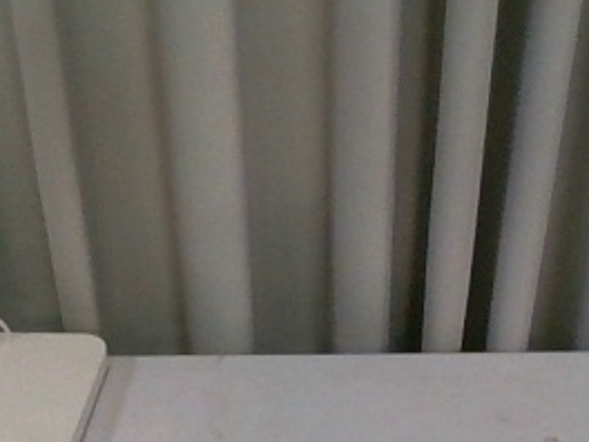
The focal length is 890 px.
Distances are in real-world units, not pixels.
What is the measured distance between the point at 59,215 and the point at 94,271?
0.058 metres

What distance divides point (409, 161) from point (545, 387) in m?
0.169

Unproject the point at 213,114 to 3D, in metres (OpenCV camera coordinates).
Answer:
(-0.051, -0.065, 0.562)

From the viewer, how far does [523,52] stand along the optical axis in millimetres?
539

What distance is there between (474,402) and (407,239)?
12.7 cm

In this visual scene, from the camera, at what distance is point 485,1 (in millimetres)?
515

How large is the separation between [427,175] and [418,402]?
152mm

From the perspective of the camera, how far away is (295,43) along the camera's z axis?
1.853 feet

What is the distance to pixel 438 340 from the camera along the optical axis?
2.016 feet

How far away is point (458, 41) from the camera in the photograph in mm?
527

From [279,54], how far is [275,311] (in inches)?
7.36

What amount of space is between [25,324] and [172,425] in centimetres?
19.8

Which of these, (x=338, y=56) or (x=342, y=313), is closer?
(x=338, y=56)

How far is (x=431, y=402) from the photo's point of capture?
54.1cm

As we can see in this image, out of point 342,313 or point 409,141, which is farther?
point 342,313

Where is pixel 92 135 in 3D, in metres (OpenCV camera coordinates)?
(-0.133, -0.056, 0.593)

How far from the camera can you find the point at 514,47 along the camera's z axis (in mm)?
554

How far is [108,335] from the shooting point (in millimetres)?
660

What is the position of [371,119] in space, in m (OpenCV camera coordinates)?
(0.047, -0.062, 0.557)

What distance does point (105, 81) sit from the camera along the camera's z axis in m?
0.578
